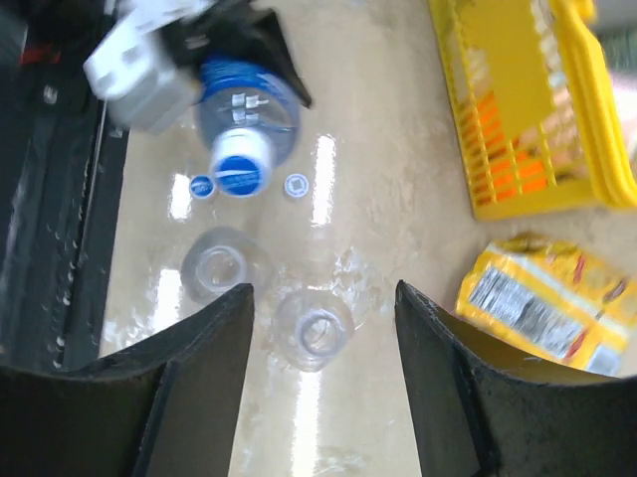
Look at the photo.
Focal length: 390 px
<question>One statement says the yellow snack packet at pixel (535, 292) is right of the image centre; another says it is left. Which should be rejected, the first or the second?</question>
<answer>The second</answer>
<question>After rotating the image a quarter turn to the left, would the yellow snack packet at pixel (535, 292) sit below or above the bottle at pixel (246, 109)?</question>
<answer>Above</answer>
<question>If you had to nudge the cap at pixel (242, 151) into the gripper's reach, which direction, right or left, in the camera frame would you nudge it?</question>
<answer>Right</answer>
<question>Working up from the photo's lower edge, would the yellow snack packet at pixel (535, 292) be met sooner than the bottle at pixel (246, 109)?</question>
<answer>Yes</answer>
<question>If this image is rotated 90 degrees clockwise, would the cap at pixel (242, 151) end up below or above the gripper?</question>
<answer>Above</answer>
